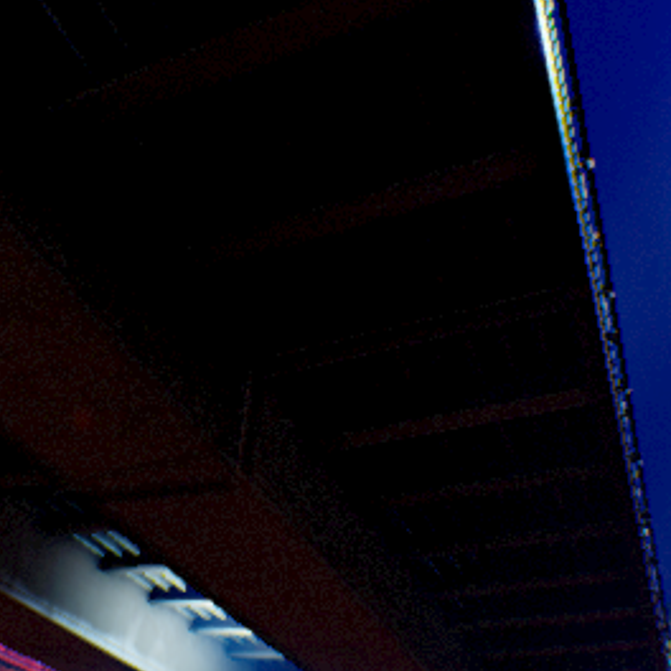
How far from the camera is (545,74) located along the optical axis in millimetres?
5957

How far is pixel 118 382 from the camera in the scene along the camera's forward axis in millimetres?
6735

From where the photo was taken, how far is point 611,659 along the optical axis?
1731 cm

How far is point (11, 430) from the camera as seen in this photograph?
7560mm

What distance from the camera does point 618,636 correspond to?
1587cm

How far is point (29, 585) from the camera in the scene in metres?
12.4

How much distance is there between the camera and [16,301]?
589 centimetres
